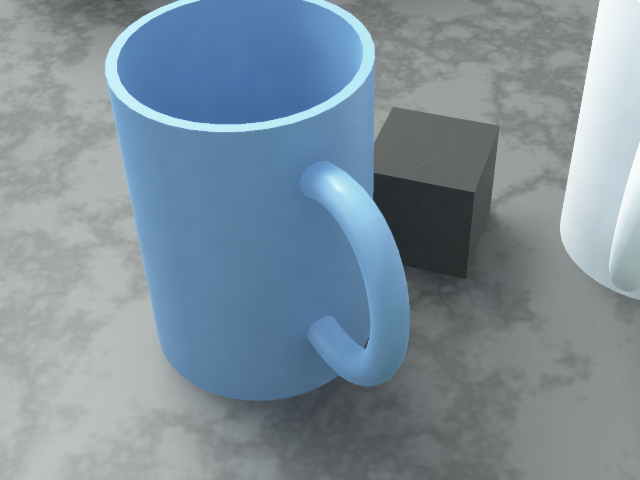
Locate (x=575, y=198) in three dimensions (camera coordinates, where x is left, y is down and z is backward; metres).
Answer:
(-0.085, -0.014, -0.328)

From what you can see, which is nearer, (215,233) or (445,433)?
(215,233)

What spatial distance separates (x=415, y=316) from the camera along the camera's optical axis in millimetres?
322

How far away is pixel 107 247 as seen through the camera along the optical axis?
35.1 centimetres

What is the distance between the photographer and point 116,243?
353 mm

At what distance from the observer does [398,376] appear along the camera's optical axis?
0.303m

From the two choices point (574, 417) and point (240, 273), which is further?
point (574, 417)

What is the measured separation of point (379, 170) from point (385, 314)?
3.59 inches

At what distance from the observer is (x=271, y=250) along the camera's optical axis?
10.14 inches

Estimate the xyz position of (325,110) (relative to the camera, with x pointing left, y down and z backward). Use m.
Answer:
(-0.001, -0.031, -0.237)

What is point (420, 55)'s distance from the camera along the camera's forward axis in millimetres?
442

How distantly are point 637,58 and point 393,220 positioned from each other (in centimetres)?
9.4

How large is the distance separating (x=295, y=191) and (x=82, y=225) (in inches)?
5.49

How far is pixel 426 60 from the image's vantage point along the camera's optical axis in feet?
1.438

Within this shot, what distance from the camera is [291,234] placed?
0.840 ft

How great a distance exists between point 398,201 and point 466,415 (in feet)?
0.241

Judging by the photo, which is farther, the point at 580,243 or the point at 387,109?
the point at 387,109
